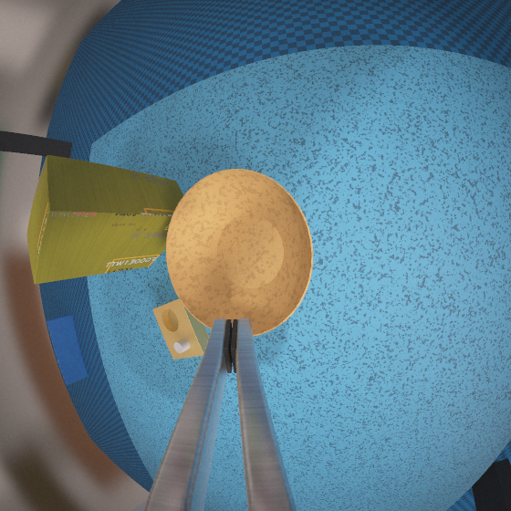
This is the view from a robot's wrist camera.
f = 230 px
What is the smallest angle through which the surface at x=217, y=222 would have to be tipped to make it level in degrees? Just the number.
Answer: 43
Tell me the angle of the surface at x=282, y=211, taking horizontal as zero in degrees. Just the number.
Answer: 48
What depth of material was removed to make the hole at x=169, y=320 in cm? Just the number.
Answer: 1
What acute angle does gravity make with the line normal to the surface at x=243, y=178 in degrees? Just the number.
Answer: 59
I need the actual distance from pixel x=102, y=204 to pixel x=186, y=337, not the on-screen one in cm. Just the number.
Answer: 17
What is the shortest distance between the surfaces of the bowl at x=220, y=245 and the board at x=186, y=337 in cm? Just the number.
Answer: 4
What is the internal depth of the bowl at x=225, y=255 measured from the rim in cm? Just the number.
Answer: 4
